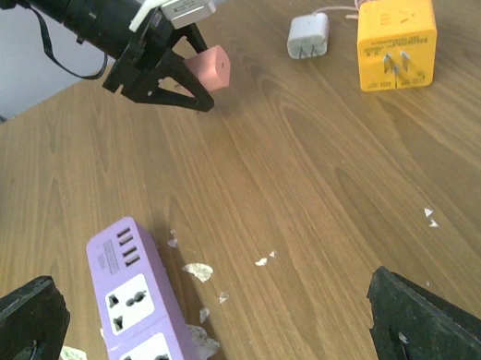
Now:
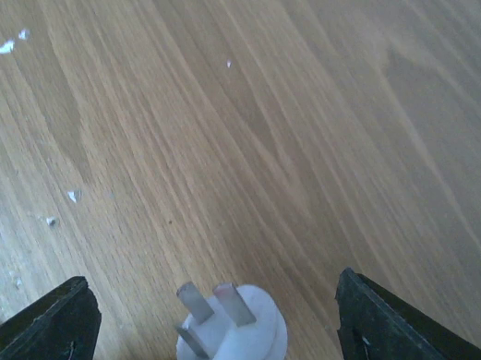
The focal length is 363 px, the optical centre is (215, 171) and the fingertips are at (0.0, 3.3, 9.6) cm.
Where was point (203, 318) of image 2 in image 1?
out of view
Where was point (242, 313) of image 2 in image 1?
out of view
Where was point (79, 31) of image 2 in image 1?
[311, 253]
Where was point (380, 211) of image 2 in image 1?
out of view
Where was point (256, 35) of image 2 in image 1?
[446, 261]
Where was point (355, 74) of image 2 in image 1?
out of view
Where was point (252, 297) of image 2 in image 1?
out of view
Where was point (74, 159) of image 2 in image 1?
[313, 347]
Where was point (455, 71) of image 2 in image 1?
out of view
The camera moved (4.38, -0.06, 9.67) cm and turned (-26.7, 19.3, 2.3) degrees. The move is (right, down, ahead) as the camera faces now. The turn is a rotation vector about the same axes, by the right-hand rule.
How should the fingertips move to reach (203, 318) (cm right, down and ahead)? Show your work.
Match in image 1: out of view, so can't triangulate
Depth by eye ≈ 10.2 cm
Right of the camera = (x - centre x) * depth / focal length = (203 - 215) * 10.2 / 363 = -0.3 cm
Down from the camera = (y - centre y) * depth / focal length = (318 - 171) * 10.2 / 363 = 4.1 cm
From the fingertips = (right, down, depth) - fingertips = (-0.3, 4.1, 10.2) - (0.0, 3.3, 9.6) = (-0.3, 0.8, 0.6) cm
If I closed now, would that point be between the fingertips? maybe
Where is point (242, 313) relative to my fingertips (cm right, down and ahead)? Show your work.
Match in image 1: out of view, so can't triangulate
Depth by eye ≈ 9.9 cm
Right of the camera = (x - centre x) * depth / focal length = (242 - 215) * 9.9 / 363 = 0.7 cm
Down from the camera = (y - centre y) * depth / focal length = (313 - 171) * 9.9 / 363 = 3.9 cm
From the fingertips = (right, down, depth) - fingertips = (0.7, 3.9, 9.9) - (0.0, 3.3, 9.6) = (0.7, 0.6, 0.3) cm
If I closed now, would that point be between the fingertips? yes
